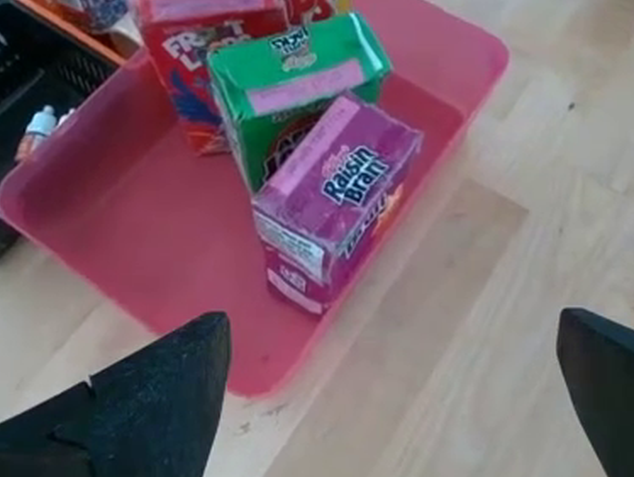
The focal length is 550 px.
lateral move to align with the pink-red tray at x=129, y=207 (mm): left by 148
the pink-red tray camera range (mm): 356
EE-frame vertical error the green packet (mm): up by 38
left or right from the gripper to the green packet: left
